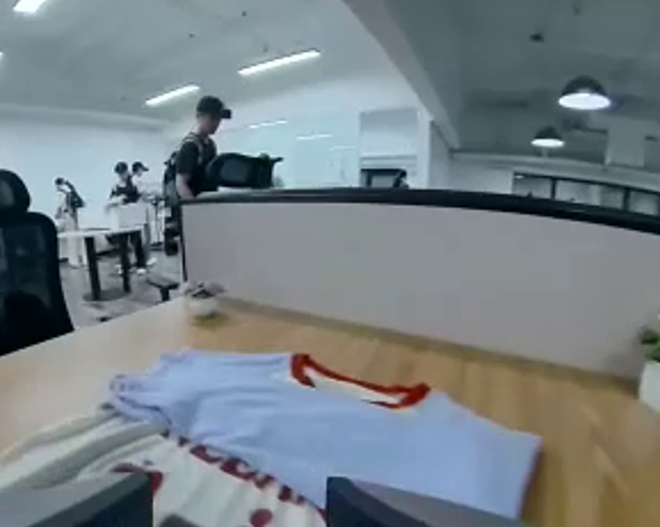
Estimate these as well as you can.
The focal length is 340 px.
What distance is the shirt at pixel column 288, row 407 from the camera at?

approximately 37.3 cm

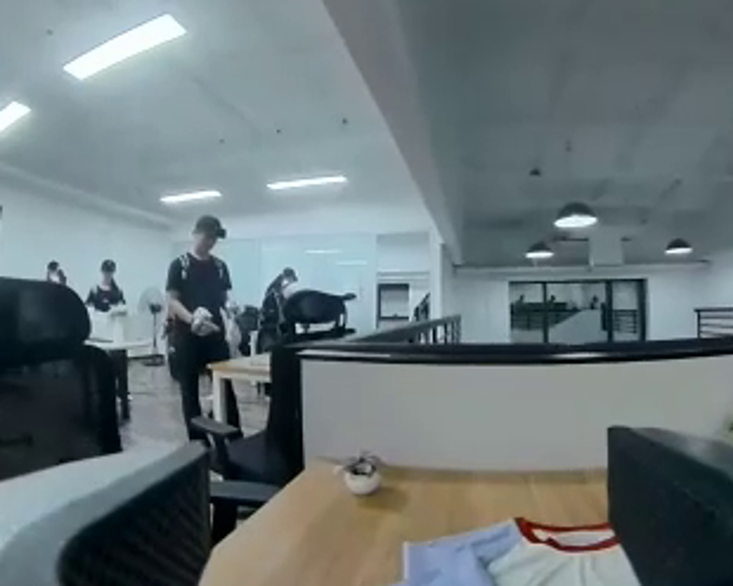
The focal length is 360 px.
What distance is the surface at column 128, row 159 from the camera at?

approximately 496.3 cm

